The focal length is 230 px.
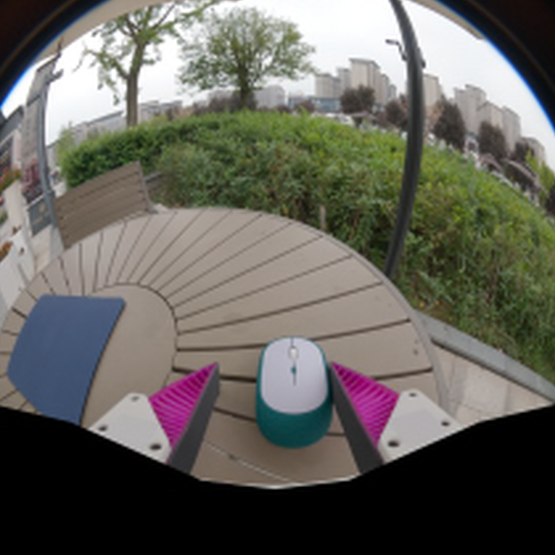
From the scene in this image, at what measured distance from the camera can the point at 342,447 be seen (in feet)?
0.46

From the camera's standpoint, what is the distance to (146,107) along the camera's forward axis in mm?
3079

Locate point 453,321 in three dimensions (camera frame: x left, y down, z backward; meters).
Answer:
(-1.131, 0.277, -1.141)

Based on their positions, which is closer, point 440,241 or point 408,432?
point 408,432

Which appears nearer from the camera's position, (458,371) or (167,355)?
(167,355)

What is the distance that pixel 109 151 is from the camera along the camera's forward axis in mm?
2086

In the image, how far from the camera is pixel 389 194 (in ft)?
3.87

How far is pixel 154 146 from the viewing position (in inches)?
102.71

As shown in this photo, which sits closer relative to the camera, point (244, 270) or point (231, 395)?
point (231, 395)

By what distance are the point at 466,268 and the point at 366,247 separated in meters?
0.70

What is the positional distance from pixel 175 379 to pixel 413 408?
0.647 ft

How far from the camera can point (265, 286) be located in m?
0.29

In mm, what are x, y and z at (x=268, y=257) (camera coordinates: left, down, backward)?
(14, -29, -343)

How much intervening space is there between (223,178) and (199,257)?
2.03m

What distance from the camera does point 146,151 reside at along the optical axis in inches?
100.18

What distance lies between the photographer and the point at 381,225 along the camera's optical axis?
4.300ft

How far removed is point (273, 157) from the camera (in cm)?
170.7

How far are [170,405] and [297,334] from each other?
0.16 metres

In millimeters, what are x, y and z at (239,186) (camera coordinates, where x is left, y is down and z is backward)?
(346, -828, -1969)

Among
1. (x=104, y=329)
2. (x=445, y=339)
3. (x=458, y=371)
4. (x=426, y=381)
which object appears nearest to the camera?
(x=426, y=381)

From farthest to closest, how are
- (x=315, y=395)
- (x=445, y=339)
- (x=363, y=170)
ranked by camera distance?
(x=363, y=170) > (x=445, y=339) > (x=315, y=395)

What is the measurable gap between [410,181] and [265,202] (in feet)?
4.53

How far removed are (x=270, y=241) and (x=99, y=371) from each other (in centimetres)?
31.8
